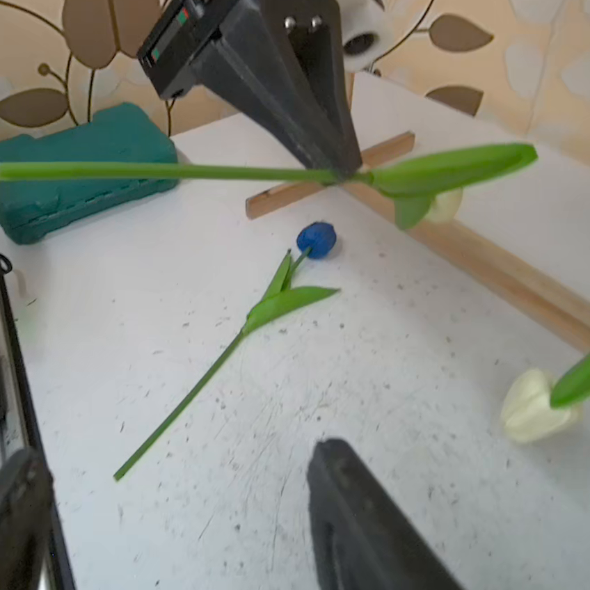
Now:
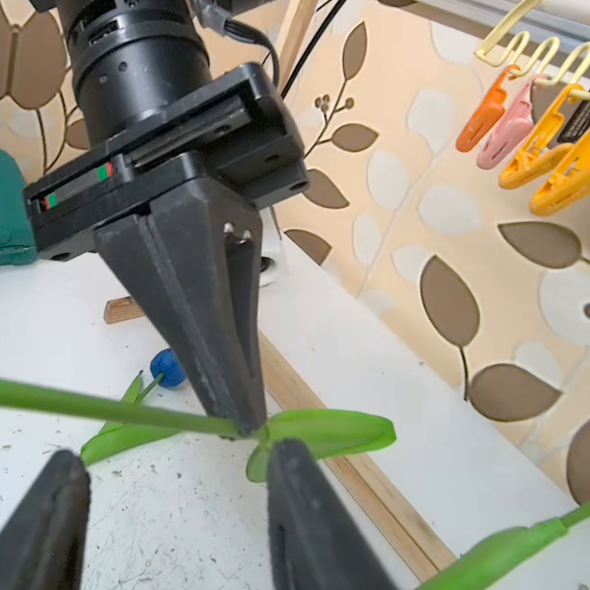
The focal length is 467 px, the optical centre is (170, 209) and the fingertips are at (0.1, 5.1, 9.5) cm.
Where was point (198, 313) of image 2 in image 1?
[280, 98]
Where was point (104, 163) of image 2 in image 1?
[181, 9]
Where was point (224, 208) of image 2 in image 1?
[282, 6]
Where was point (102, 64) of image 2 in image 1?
out of view
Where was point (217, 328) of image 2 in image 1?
[297, 104]
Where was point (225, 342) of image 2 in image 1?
[307, 113]
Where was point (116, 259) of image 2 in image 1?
[211, 81]
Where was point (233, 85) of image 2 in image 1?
out of view
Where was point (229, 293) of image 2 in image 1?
[304, 77]
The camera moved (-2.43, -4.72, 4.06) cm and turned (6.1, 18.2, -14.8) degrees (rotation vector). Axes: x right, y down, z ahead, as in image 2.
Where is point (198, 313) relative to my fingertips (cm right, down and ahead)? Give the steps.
Same point in image 1: (280, 98)
Lens distortion: small, but non-square pixels can throw off triangulation
Depth by eye ≈ 15.0 cm
Right of the camera ≈ 0.9 cm
Down from the camera ≈ 3.1 cm
From the fingertips = (right, down, depth) − fingertips = (0.9, 3.1, 15.0) − (0.1, 5.1, 9.5) = (0.8, -2.0, 5.5) cm
Between the fingers? no
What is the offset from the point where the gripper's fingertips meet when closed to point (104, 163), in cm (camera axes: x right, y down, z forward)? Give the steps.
Same point in image 1: (181, 9)
Lens distortion: small, but non-square pixels can throw off triangulation
Depth by eye ≈ 16.3 cm
Right of the camera = (x − centre x) × depth / focal length = (104 − 170) × 16.3 / 467 = -2.3 cm
Down from the camera = (y − centre y) × depth / focal length = (163 − 209) × 16.3 / 467 = -1.6 cm
From the fingertips = (right, down, depth) − fingertips = (-2.3, -1.6, 16.3) − (0.1, 5.1, 9.5) = (-2.4, -6.7, 6.8) cm
Between the fingers? no
